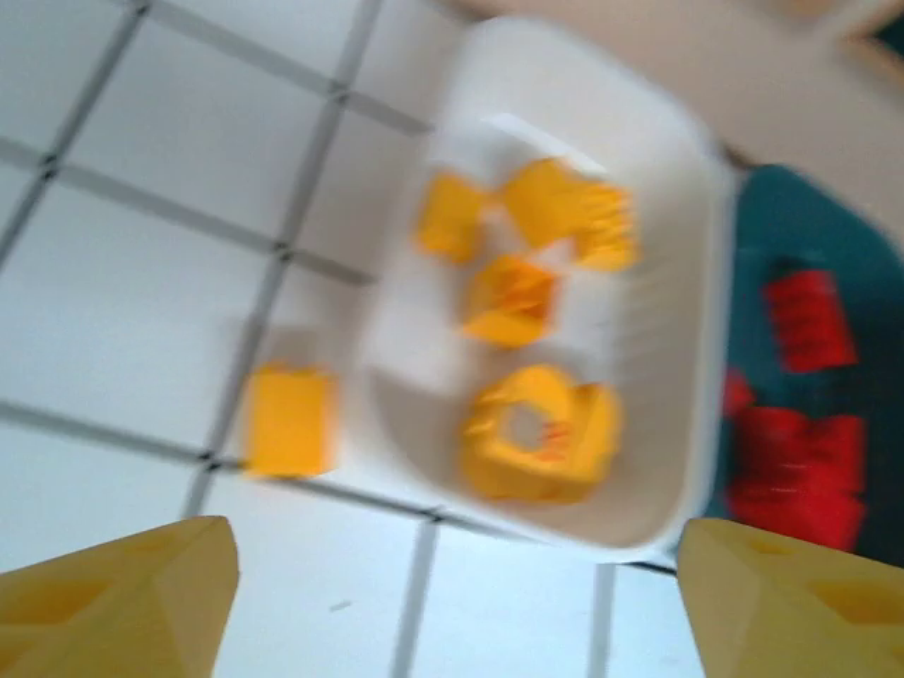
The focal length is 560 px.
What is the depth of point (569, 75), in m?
0.298
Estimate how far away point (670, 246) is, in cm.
31.7
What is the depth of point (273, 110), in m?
0.279
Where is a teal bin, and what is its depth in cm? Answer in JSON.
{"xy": [788, 219], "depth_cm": 35.5}
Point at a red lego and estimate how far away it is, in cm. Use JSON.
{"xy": [805, 304], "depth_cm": 36.4}
